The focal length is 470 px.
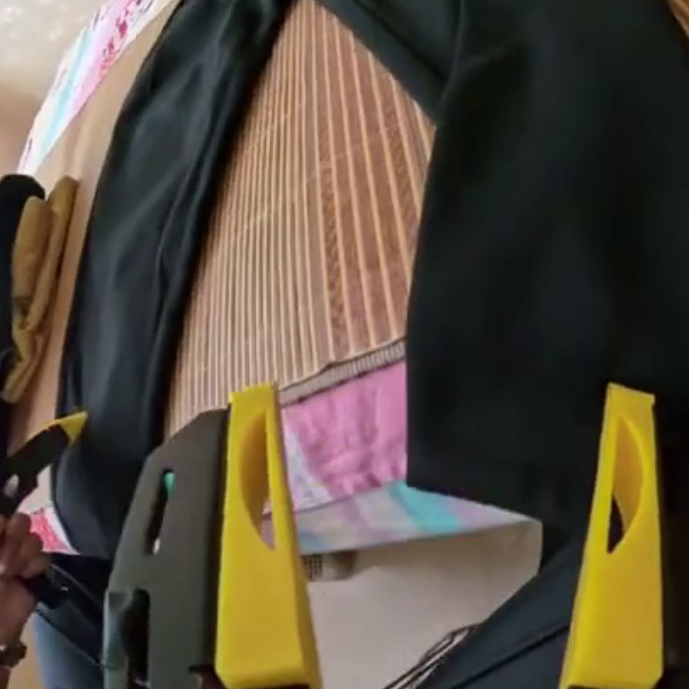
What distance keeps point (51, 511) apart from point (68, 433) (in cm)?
14.6

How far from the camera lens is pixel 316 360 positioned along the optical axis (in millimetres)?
253

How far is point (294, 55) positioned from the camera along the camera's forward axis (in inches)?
14.85

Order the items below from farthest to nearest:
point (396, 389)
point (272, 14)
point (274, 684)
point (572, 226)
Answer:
1. point (272, 14)
2. point (396, 389)
3. point (572, 226)
4. point (274, 684)

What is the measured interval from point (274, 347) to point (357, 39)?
0.778ft

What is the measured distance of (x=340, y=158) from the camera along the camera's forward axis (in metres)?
0.288

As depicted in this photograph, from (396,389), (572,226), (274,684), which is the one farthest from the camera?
(396,389)

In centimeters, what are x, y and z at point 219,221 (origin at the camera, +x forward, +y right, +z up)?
(37.3, -10.0, 9.7)

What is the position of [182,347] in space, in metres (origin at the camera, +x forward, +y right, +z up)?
(0.367, -0.127, 0.000)

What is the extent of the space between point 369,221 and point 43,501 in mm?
538

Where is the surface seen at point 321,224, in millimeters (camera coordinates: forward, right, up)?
(280, -14, 70)

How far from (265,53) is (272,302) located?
27.4 cm

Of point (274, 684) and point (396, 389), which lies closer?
point (274, 684)

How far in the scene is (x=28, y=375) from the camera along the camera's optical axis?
2.210 feet

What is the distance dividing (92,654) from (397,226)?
0.556 metres

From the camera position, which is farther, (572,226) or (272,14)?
(272,14)

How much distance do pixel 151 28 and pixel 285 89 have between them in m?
0.627

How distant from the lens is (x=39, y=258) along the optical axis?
658 mm

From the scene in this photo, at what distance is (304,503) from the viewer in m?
0.267

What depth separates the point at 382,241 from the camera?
242 millimetres

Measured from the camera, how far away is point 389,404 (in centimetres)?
22.5

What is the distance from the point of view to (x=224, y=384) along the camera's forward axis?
1.025ft
